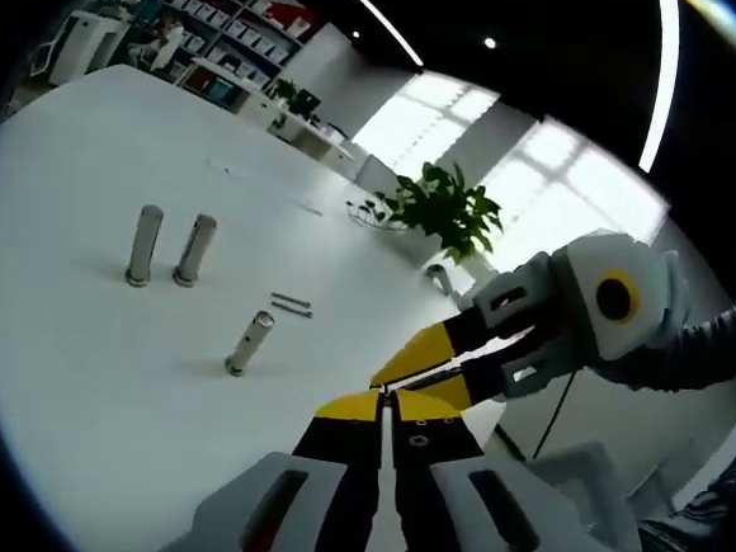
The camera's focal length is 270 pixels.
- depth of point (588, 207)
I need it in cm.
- 191.8 centimetres.
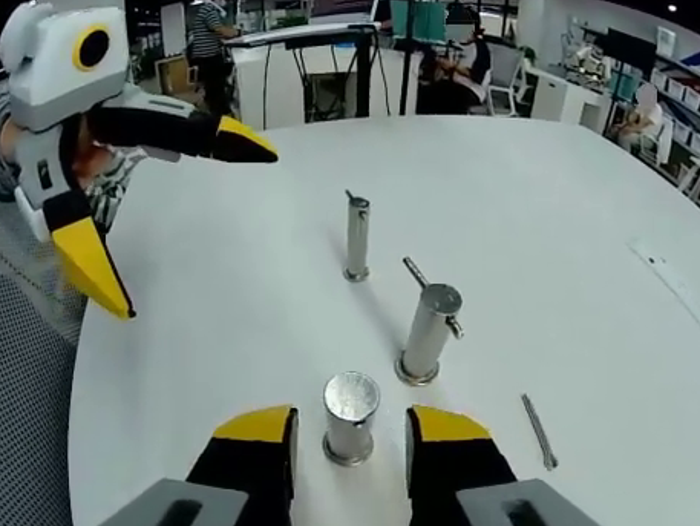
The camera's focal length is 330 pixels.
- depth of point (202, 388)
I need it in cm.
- 16.7 centimetres.
